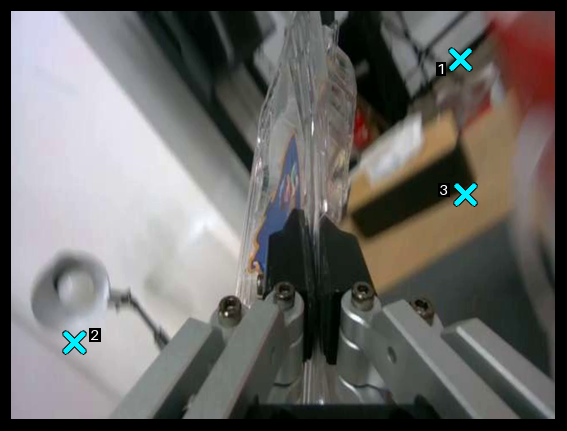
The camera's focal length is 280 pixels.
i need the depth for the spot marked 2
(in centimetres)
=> 107.0
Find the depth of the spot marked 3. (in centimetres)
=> 52.0
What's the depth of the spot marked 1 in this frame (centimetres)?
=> 216.4
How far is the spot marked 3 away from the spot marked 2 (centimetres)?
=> 135.3
